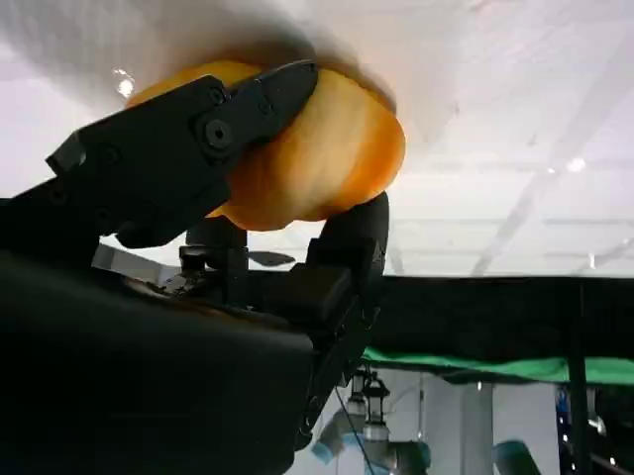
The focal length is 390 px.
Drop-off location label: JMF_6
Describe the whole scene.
A black robotic gripper holds a rounded, golden-orange object that looks like a bread roll, against a shiny white surface. Below the surface's edge is a dark area with a strip of green. Farther back, robot arms with light blue parts can be seen.
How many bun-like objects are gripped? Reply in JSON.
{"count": 1}
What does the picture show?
A black gripper grasping a golden-orange, bun-like object over a glossy white surface.
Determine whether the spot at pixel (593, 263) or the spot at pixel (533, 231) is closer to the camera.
spot at pixel (533, 231)
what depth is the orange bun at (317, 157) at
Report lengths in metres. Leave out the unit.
0.13
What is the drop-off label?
JMF_6
